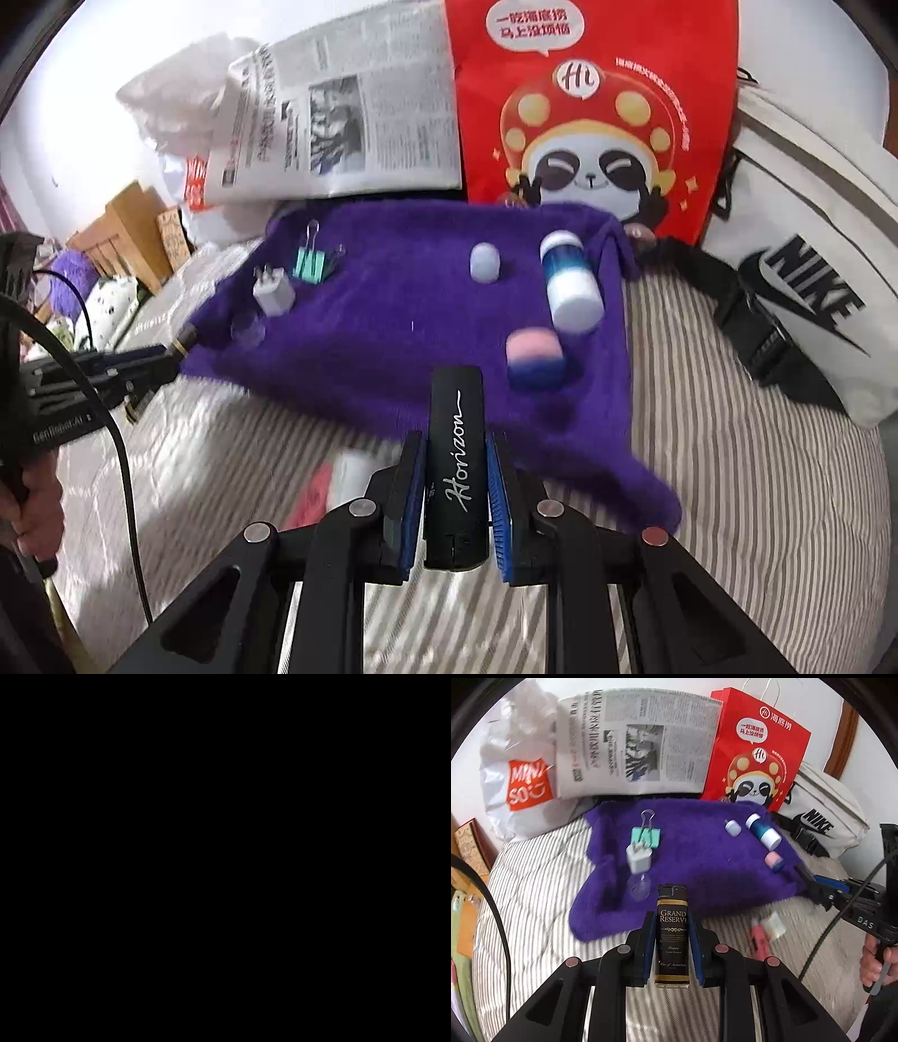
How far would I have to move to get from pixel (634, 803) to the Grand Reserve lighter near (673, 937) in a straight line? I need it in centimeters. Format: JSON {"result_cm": 24.1}
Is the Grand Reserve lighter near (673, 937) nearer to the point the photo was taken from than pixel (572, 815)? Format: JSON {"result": true}
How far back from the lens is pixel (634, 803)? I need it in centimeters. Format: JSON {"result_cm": 27.6}
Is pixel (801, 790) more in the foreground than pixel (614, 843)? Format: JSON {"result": false}
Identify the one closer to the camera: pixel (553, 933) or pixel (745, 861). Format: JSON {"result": "pixel (553, 933)"}
